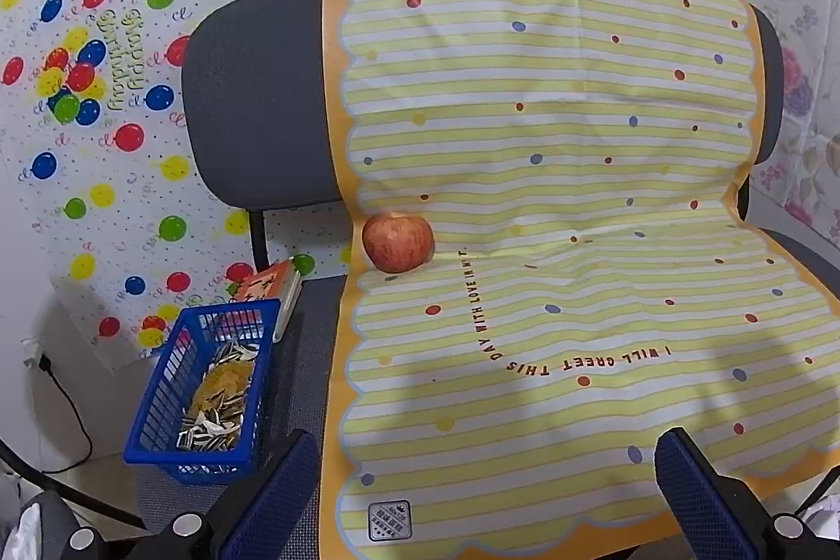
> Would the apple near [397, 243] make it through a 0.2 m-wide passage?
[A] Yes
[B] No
A
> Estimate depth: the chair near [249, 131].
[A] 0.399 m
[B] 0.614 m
A
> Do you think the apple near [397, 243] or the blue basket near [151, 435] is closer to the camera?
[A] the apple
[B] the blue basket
B
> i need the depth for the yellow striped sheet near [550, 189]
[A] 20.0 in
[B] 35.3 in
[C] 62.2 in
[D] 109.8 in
A
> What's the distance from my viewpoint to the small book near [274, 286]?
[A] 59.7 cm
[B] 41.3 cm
B
